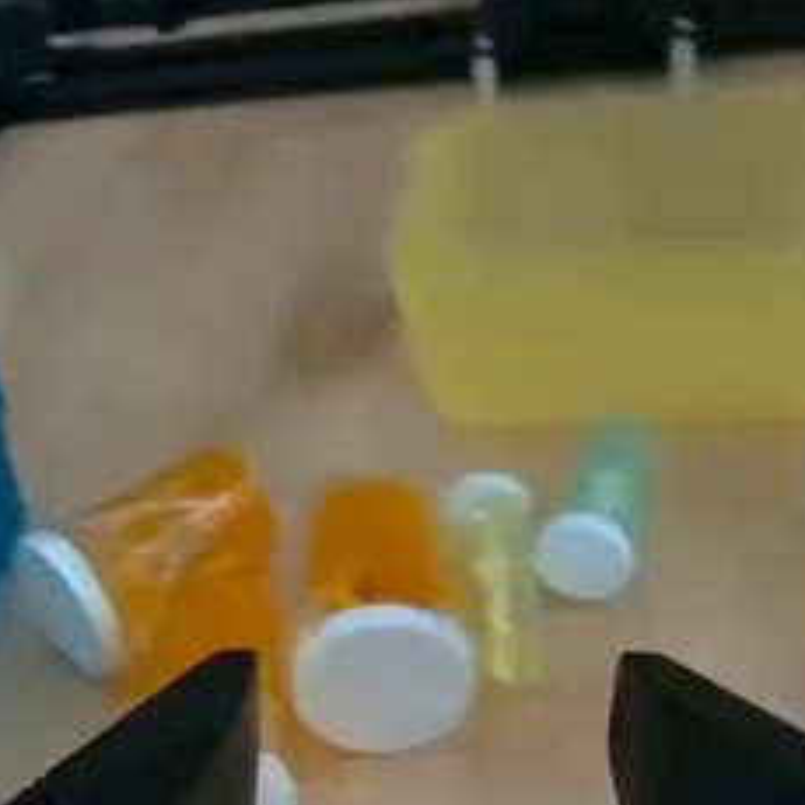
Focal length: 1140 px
**Question:** What's the distance to the white cap near x=383, y=656 from the camera position? Reply in plain English.
**Answer:** The camera is 27.4 centimetres from the white cap near x=383, y=656.

**Question:** What's the distance to the yellow bin near x=687, y=260 from the camera position? Reply in plain English.
**Answer:** The camera is 33.1 centimetres from the yellow bin near x=687, y=260.

**Question:** Could you tell me whether the white cap near x=383, y=656 would fit into a gap 2 centimetres wide? Write 1 for yes and 0 for no.
**Answer:** 0

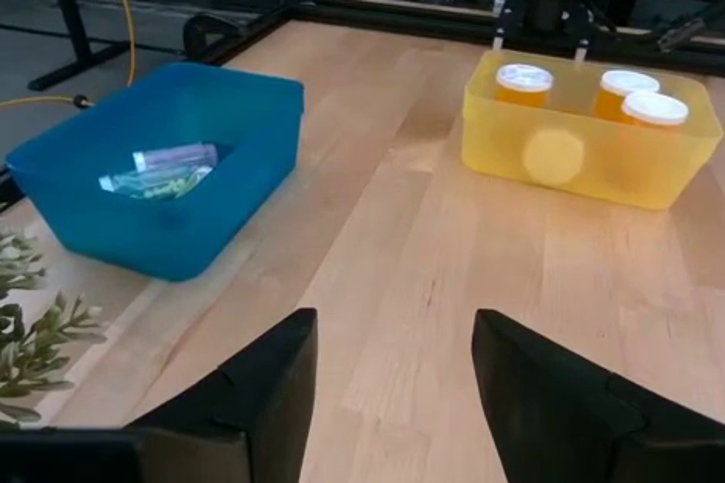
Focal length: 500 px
**Question:** What's the distance to the yellow bin near x=546, y=145 from the camera position? Reply in plain English.
**Answer:** The camera is 39.1 centimetres from the yellow bin near x=546, y=145.

**Question:** What's the distance to the blue bin near x=196, y=104 from the camera position? Reply in plain English.
**Answer:** The camera is 43.9 centimetres from the blue bin near x=196, y=104.

**Question:** Could you tell me whether the blue bin near x=196, y=104 would fit into a gap 10 centimetres wide? Write 1 for yes and 0 for no.
**Answer:** 0

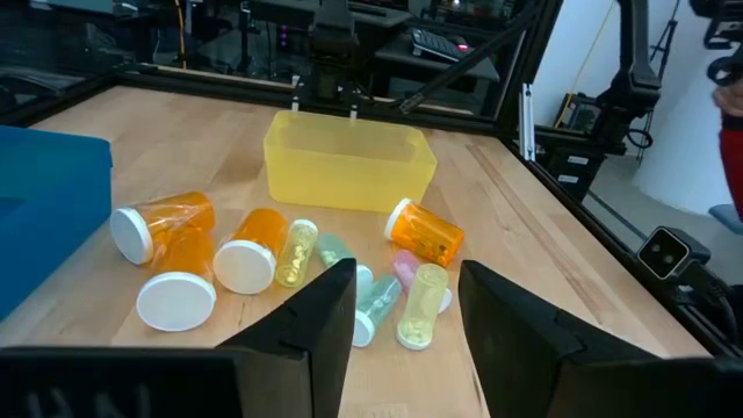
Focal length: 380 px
**Question:** What's the distance to the orange bottle near x=419, y=231 from the camera position? Reply in plain English.
**Answer:** The camera is 36.2 centimetres from the orange bottle near x=419, y=231.

**Question:** What's the distance to the pink bottle near x=406, y=262 from the camera position? Reply in plain English.
**Answer:** The camera is 34.7 centimetres from the pink bottle near x=406, y=262.

